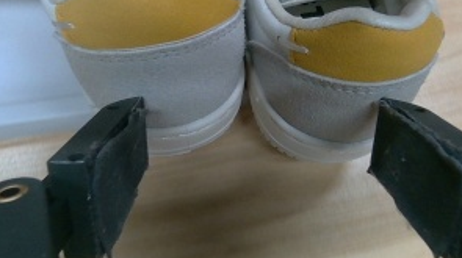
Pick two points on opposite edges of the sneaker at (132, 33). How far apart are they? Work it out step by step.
Actual span ≈ 5.1 cm
Edges: (57, 33), (243, 33)
Apparent span = 243 - 57 = 186 px
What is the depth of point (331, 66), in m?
0.083
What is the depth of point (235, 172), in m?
0.144
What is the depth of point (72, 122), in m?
0.142
